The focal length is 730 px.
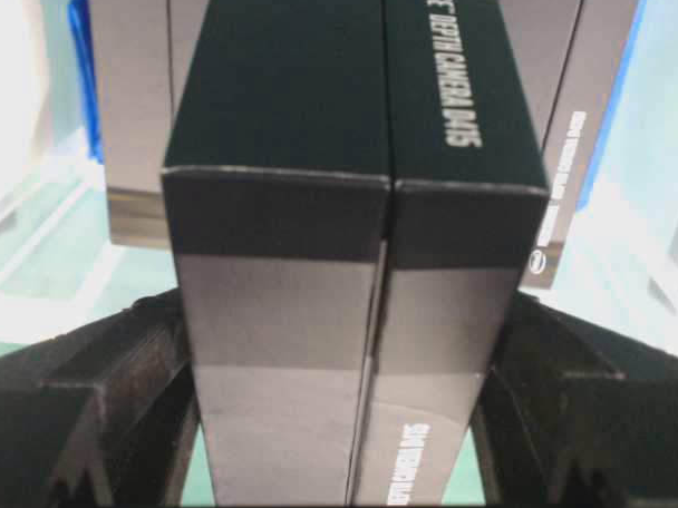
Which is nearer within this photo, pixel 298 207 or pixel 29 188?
pixel 298 207

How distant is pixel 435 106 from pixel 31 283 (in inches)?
10.80

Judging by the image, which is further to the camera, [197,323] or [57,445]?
[197,323]

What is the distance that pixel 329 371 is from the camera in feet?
0.378

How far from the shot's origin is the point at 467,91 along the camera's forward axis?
0.319 ft

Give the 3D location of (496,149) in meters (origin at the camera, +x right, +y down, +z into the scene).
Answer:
(0.019, -0.013, 0.089)

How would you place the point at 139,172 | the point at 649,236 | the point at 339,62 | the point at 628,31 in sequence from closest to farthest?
the point at 339,62
the point at 628,31
the point at 139,172
the point at 649,236

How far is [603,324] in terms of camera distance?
34.6 cm

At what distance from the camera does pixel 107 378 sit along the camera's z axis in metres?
0.093

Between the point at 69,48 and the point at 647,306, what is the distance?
0.297 metres

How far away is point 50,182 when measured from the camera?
13.99 inches

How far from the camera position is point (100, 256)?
0.348 metres

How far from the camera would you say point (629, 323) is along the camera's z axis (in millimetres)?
343

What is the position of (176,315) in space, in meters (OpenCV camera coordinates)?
(-0.027, 0.010, 0.120)

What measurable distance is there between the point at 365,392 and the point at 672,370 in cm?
5.1

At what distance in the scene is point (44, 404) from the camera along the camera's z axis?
0.278 ft

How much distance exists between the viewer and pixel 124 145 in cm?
30.5

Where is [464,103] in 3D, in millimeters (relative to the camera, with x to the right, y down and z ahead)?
(16, -20, 95)

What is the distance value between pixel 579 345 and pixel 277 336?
43mm

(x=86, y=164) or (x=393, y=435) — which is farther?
(x=86, y=164)

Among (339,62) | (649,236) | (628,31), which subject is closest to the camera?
(339,62)

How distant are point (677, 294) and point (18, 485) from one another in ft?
0.990

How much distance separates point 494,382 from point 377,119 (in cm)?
5.8
